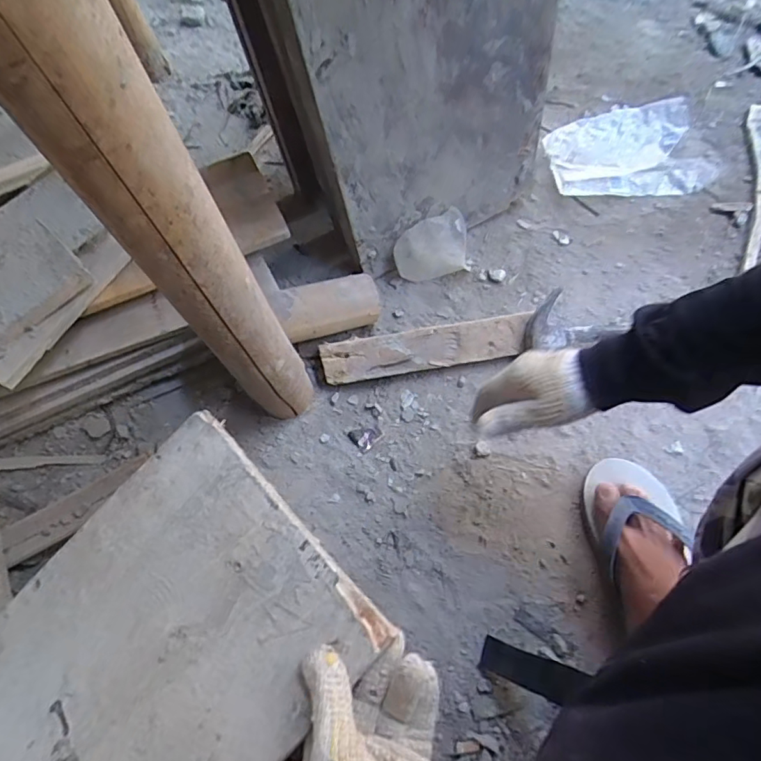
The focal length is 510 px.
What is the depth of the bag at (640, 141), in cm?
83.3
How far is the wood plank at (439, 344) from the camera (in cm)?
67.5
